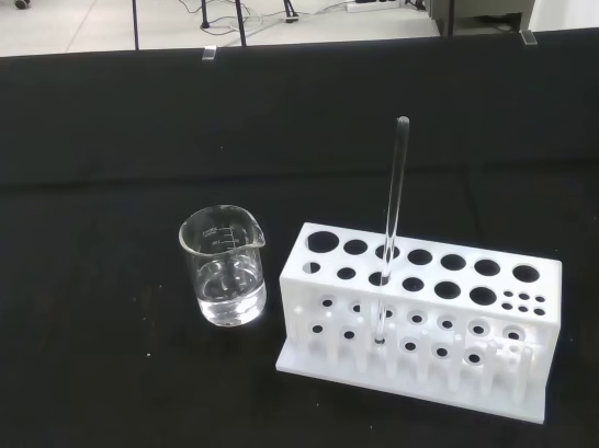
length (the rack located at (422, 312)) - 22.7 cm
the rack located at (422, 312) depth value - 54.3 cm
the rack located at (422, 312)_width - 13.2 cm
